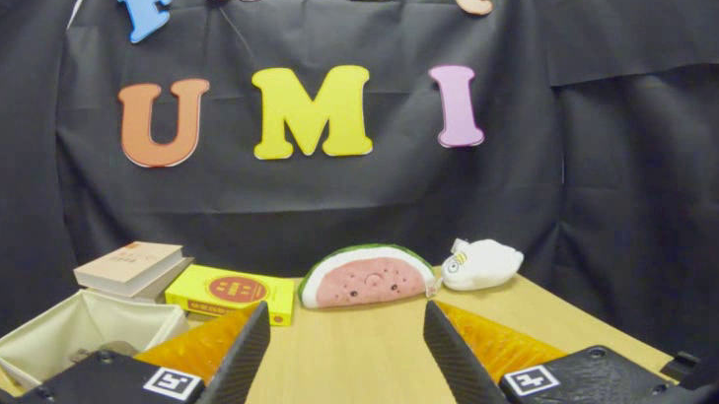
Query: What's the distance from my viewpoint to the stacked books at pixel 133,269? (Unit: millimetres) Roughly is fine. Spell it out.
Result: five hundred forty-six millimetres
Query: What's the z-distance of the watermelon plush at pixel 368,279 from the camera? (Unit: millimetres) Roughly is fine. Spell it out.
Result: six hundred forty-six millimetres
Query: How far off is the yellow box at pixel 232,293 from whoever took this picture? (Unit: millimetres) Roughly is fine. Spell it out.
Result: five hundred ninety-nine millimetres
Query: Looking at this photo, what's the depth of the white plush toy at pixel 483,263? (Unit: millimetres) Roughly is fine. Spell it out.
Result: six hundred sixty-seven millimetres
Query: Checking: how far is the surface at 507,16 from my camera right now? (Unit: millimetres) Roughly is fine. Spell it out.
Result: nine hundred twenty-seven millimetres
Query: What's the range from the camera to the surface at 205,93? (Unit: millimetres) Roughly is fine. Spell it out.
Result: eight hundred seventy-nine millimetres
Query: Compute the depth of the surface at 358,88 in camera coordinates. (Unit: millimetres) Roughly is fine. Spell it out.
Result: nine hundred twenty-one millimetres
